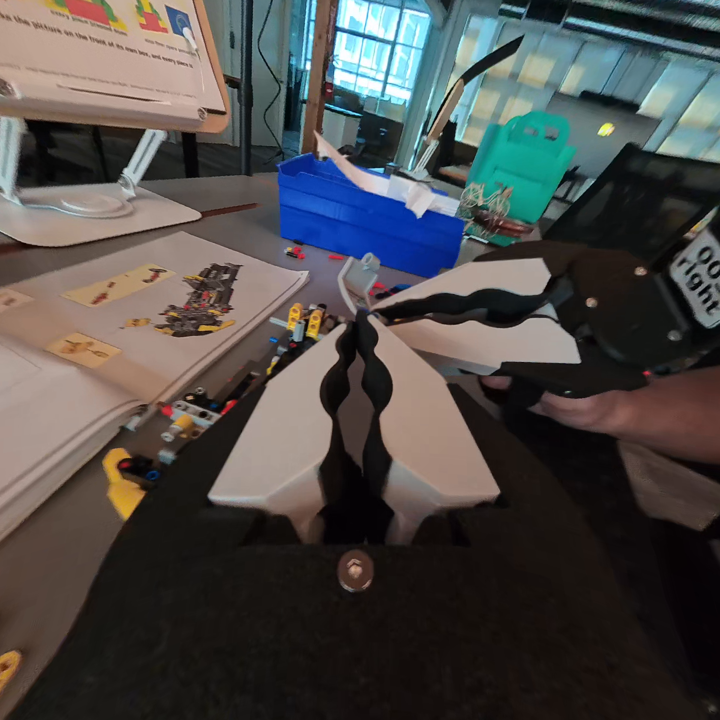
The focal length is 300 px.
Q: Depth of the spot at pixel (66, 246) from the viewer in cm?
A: Approx. 33.2 cm.
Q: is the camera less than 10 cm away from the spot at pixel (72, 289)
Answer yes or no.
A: No.
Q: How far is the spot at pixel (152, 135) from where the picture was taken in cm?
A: Approx. 39.6 cm.
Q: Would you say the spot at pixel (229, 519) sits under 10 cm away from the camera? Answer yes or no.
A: Yes.
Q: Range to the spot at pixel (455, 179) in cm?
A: Approx. 235.9 cm.
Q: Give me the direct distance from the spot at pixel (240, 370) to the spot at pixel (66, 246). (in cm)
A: Approx. 27.9 cm.
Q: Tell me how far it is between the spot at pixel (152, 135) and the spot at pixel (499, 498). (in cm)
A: Approx. 55.3 cm.
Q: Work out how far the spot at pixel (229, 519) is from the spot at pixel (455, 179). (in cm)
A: Approx. 282.2 cm.
